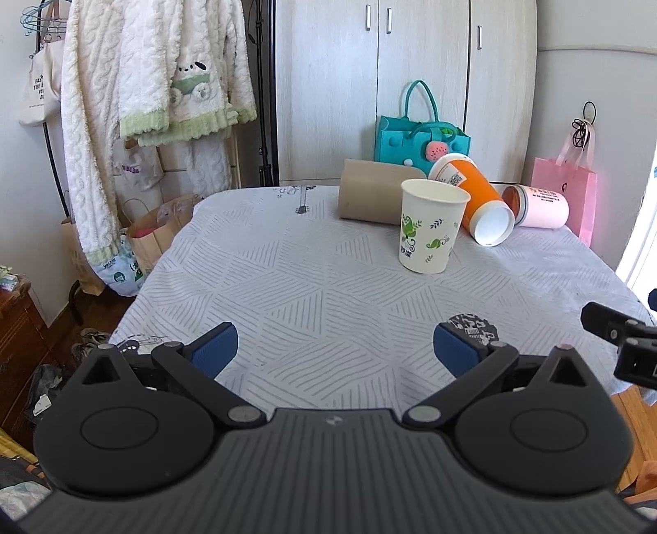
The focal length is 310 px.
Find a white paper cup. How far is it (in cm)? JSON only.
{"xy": [432, 206], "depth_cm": 25.2}
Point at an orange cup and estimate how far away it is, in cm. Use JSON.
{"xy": [489, 219], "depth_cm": 32.4}
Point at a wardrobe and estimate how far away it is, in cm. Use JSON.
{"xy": [348, 58], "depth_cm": 86.0}
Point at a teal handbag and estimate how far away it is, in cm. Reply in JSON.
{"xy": [402, 139], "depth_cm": 83.2}
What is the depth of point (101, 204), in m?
0.653
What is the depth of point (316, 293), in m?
0.265
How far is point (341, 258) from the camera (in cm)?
31.3
